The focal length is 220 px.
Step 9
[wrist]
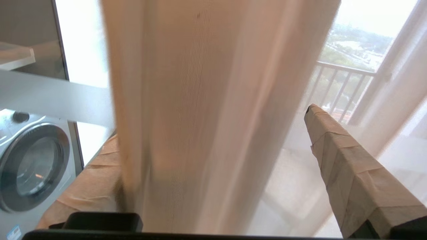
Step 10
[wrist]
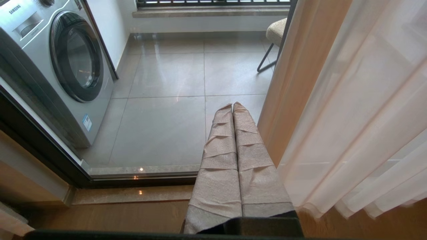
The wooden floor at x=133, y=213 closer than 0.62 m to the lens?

No

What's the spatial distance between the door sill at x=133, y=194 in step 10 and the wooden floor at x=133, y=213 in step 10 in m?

0.097 m

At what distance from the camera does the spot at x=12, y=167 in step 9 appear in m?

0.977 m

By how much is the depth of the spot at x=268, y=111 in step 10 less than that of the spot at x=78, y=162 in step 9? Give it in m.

1.019 m

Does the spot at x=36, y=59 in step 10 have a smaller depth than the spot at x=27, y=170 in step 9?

Yes

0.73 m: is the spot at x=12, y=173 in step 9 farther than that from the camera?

Yes

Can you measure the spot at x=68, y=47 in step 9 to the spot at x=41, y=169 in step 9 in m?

0.687 m

